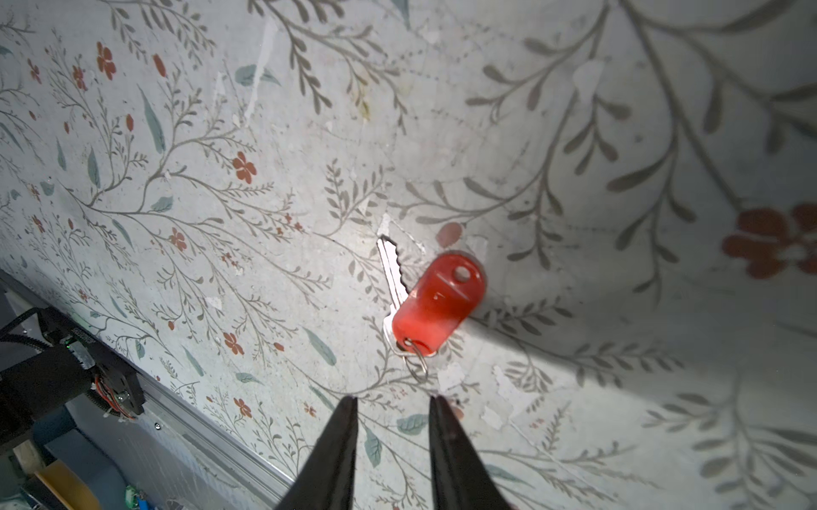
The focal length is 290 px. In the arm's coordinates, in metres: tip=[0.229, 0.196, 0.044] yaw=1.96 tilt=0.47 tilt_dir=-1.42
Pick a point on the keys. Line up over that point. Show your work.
Keys: at (435, 300)
Spot straight below the gripper: (424, 348)
Offset right in the picture ≈ 0.003 m
Offset up in the picture ≈ 0.024 m
Picture right, in the arm's axes = (cos(yaw), sin(yaw)) = (cos(1.96), sin(1.96)) = (-0.379, 0.925)
Picture up, in the arm's axes = (-sin(yaw), cos(yaw)) = (-0.925, -0.379)
Move = offset right * picture right + offset up * picture up = 0.003 * (-0.379, 0.925) + 0.024 * (-0.925, -0.379) = (-0.023, -0.006) m
Goal = tip + move = (0.229, 0.196) + (-0.023, -0.006) = (0.206, 0.190) m
Distance to move = sqrt((-0.023)^2 + (-0.006)^2) = 0.024 m
Lined up to begin with (within 0.02 m)? 0.024 >= 0.02, so no
